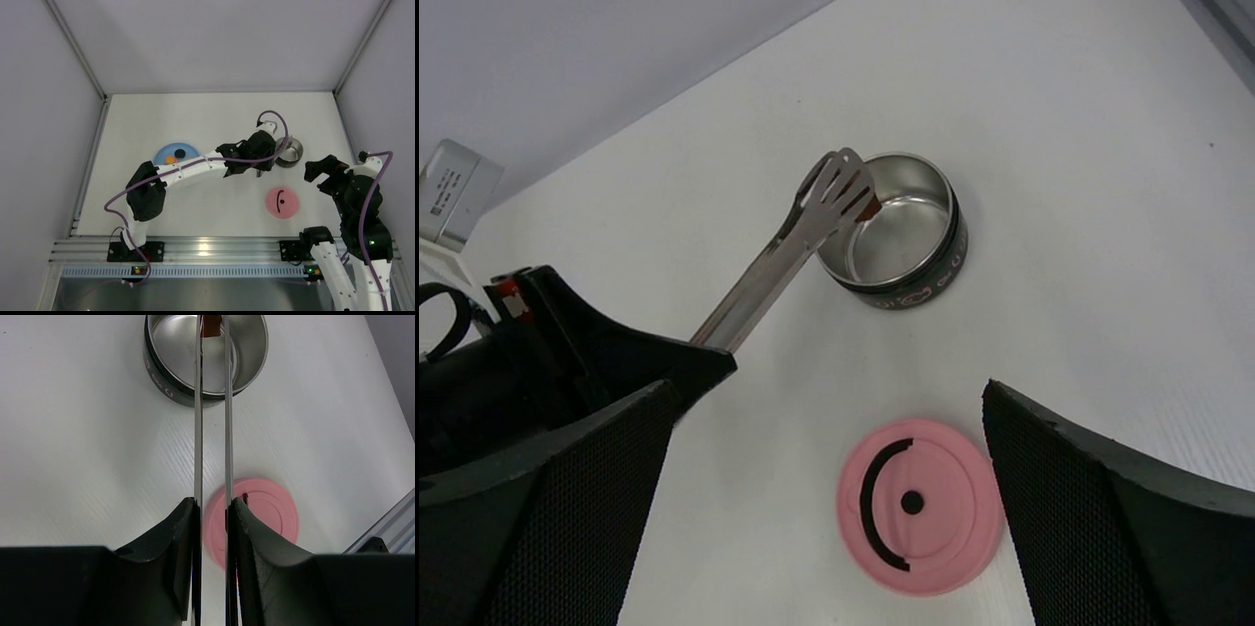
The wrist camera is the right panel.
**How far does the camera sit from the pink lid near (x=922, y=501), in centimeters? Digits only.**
36.3

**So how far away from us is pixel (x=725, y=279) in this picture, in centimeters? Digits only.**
53.9

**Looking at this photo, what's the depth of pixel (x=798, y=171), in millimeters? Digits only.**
545

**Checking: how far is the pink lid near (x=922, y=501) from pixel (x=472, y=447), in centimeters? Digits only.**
27.3

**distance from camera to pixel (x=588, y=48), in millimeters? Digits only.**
637

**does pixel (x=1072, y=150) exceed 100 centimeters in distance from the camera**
No.

